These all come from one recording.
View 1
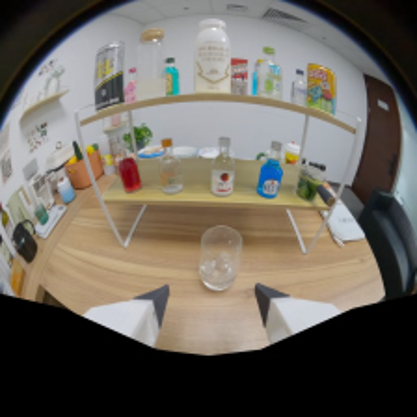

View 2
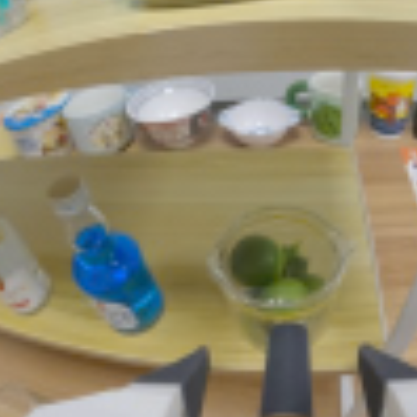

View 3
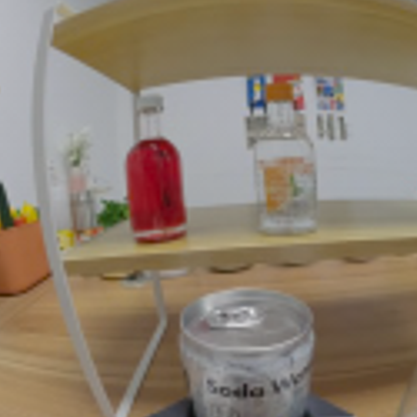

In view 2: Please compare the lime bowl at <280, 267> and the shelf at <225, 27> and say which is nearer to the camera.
The shelf, it seems.

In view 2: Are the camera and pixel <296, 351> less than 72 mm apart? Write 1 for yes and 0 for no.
0

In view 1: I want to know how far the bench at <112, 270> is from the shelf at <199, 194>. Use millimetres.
They're about 283 mm apart.

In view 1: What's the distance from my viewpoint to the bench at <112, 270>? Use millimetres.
It's 326 mm away.

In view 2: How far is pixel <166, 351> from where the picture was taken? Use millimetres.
Pixel <166, 351> sits about 198 mm away.

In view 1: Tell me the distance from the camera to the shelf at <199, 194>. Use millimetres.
About 287 mm from the camera.

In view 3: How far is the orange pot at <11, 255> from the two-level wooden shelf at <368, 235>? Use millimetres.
Around 655 mm, point to point.

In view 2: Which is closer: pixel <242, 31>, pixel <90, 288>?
That's pixel <242, 31>.

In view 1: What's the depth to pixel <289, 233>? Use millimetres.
Around 421 mm.

